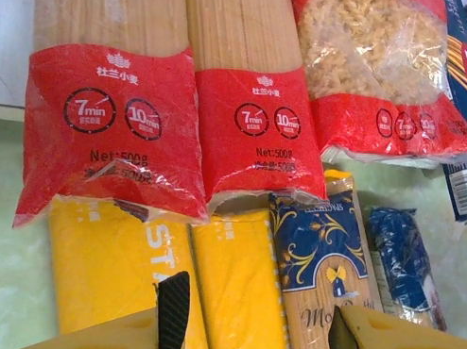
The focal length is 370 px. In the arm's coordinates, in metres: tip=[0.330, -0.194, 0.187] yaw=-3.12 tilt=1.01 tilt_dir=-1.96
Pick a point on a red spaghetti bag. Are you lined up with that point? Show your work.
Red spaghetti bag: at (112, 132)
Where the gripper would land if it went straight down: (156, 311)
Offset right in the picture ≈ -0.033 m
Offset up in the picture ≈ 0.073 m
Picture right, in the arm's axes = (cos(yaw), sin(yaw)) = (cos(-3.12), sin(-3.12)) = (-1.000, -0.022)
Picture up, in the arm's axes = (-sin(yaw), cos(yaw)) = (0.022, -1.000)
Move = offset right · picture right + offset up · picture up = -0.033 · (-1.000, -0.022) + 0.073 · (0.022, -1.000) = (0.035, -0.072) m
Target = tip + move = (0.330, -0.194) + (0.035, -0.072) = (0.365, -0.266) m
Distance to move = √(0.035² + (-0.072)²) = 0.080 m
Lined up (within 0.02 m)? 0.080 ≥ 0.02, so no
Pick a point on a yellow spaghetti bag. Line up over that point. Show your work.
Yellow spaghetti bag: at (247, 328)
Where the gripper would land if it went straight down: (156, 311)
Offset right in the picture ≈ 0.085 m
Offset up in the picture ≈ -0.005 m
Picture right, in the arm's axes = (cos(yaw), sin(yaw)) = (cos(-3.12), sin(-3.12)) = (-1.000, -0.022)
Picture up, in the arm's axes = (-sin(yaw), cos(yaw)) = (0.022, -1.000)
Move = offset right · picture right + offset up · picture up = 0.085 · (-1.000, -0.022) + (-0.005) · (0.022, -1.000) = (-0.085, 0.003) m
Target = tip + move = (0.330, -0.194) + (-0.085, 0.003) = (0.245, -0.191) m
Distance to move = √((-0.085)² + 0.003²) = 0.085 m
Lined up before the move (within 0.02 m)? 0.085 ≥ 0.02, so no
